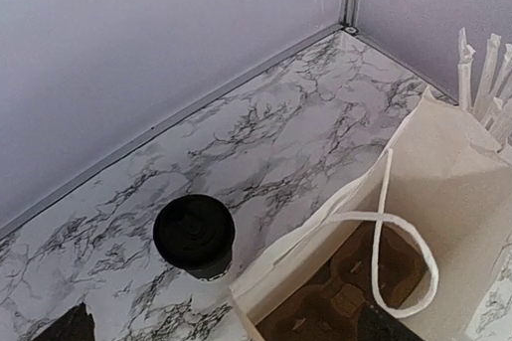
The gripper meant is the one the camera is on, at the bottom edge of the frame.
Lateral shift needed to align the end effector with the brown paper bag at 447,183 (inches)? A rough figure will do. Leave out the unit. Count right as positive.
8
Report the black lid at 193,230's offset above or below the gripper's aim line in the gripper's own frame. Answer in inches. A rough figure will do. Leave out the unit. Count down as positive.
5
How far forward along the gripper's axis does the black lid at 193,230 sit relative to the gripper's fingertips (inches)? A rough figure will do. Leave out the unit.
9
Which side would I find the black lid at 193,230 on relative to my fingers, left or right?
left
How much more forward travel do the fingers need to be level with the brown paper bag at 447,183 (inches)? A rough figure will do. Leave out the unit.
6
